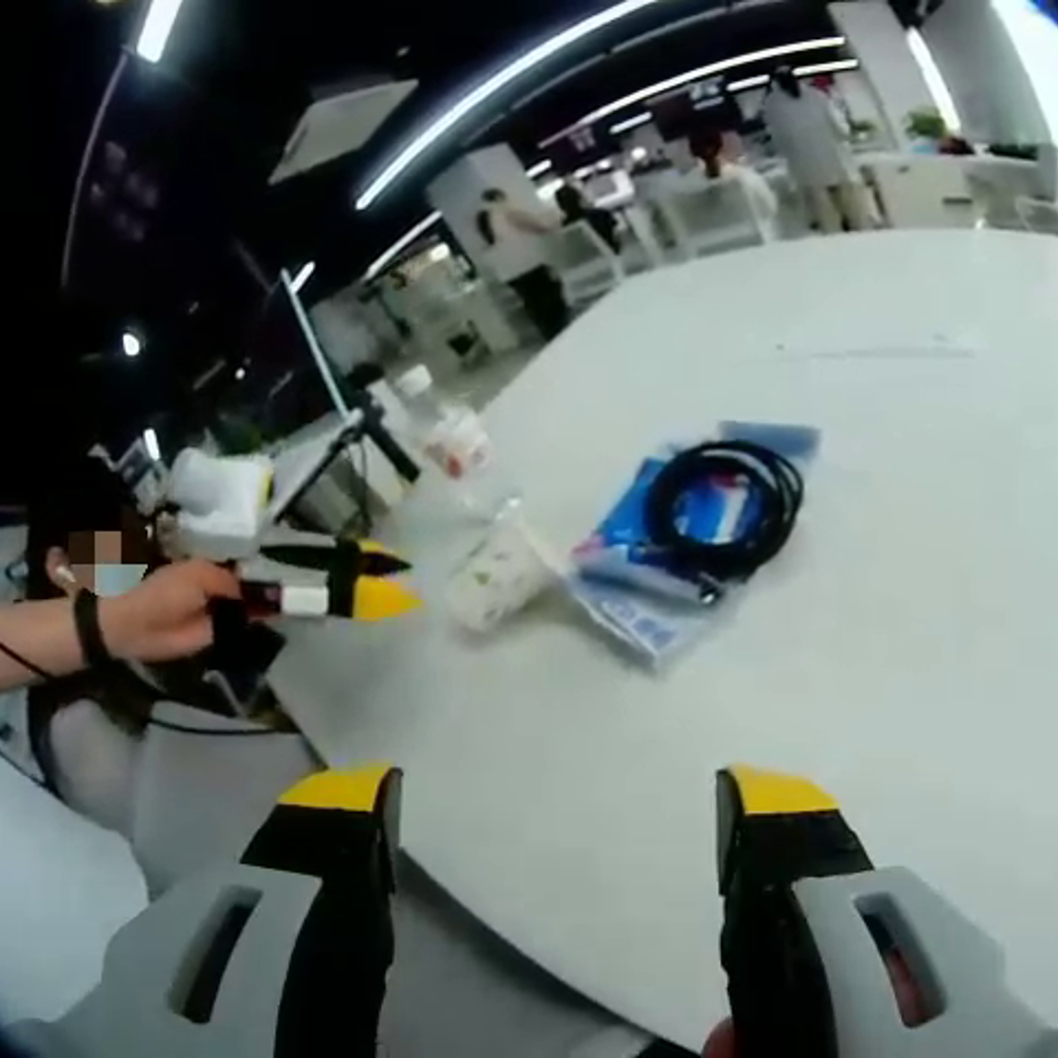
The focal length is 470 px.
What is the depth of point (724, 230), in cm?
188.5
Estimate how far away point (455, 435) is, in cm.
42.3
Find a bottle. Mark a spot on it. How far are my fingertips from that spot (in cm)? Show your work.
Where the fingertips would meet: pixel (585, 739), depth ≈ 12.8 cm
Bottle: pixel (448, 430), depth ≈ 42.1 cm
Forward = object depth - fingertip depth = 42.1 - 12.8 = 29.3 cm
Right of the fingertips ≈ -10.3 cm
Down from the fingertips ≈ -16.6 cm
Straight-line distance = √(forward² + right² + down²) = √(29.3² + (-10.3)² + (-16.6)²) = 35.2 cm
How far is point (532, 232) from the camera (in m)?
2.600
